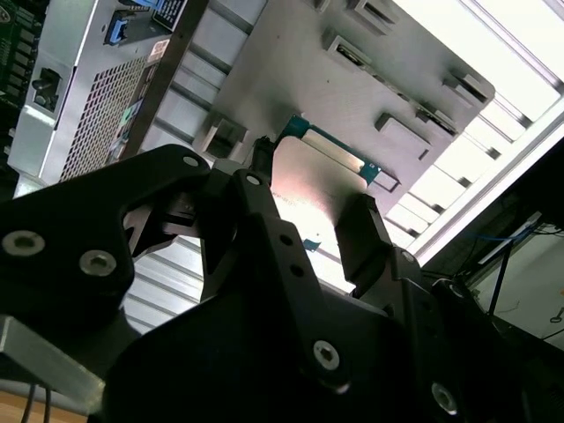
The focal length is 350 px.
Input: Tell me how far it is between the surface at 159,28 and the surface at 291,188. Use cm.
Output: 20.1 cm
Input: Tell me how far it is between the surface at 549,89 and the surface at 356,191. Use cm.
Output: 29.5 cm
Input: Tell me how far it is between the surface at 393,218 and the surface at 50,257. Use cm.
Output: 37.6 cm
